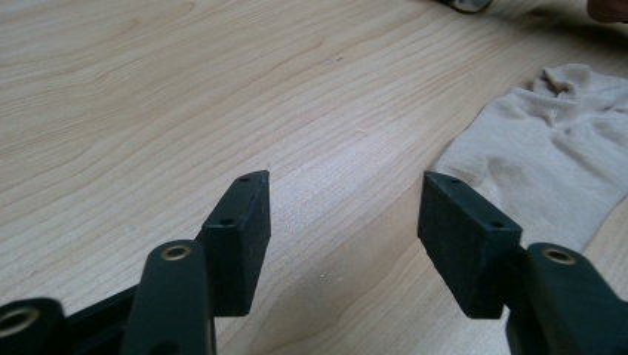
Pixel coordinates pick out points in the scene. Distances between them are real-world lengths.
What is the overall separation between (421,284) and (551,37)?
23.8 centimetres

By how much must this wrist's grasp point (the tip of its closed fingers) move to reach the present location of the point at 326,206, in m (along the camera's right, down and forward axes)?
(-0.004, 0.006, 0.043)

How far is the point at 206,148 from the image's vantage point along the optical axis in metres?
0.170

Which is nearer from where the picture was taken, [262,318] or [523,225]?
[262,318]

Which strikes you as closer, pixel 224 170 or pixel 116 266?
pixel 116 266

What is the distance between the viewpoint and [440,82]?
0.212 metres

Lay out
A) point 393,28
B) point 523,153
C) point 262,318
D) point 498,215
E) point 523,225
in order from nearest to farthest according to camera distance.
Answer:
1. point 498,215
2. point 262,318
3. point 523,225
4. point 523,153
5. point 393,28

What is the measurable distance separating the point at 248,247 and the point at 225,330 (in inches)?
2.59

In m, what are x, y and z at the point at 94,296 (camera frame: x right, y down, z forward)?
(-0.088, 0.047, 0.127)

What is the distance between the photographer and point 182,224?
0.146 m

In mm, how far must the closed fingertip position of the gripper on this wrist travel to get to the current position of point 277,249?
46

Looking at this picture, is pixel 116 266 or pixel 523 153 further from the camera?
pixel 523 153

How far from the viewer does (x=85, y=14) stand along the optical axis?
8.88 inches

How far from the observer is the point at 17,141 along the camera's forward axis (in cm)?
16.4

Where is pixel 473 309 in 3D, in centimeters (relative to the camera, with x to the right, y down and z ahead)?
(3.7, 3.1, 7.5)

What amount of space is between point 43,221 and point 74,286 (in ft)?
0.121

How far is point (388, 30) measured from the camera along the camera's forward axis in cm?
24.1

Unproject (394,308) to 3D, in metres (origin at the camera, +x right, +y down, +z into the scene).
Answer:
(0.033, 0.054, 0.132)

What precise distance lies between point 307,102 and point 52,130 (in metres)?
0.138

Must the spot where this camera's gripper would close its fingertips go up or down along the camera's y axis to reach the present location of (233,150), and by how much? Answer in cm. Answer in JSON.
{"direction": "up", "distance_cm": 2.2}

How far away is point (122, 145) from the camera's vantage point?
16.7 centimetres

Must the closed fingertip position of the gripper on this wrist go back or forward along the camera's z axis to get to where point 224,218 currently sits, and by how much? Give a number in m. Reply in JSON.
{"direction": "back", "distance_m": 0.039}

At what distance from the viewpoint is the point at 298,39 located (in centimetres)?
22.7

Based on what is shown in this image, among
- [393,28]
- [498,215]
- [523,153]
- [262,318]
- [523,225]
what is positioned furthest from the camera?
[393,28]

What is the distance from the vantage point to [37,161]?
0.158 m

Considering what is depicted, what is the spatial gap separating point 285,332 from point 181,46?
0.621ft

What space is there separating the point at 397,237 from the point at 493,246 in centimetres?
8.2
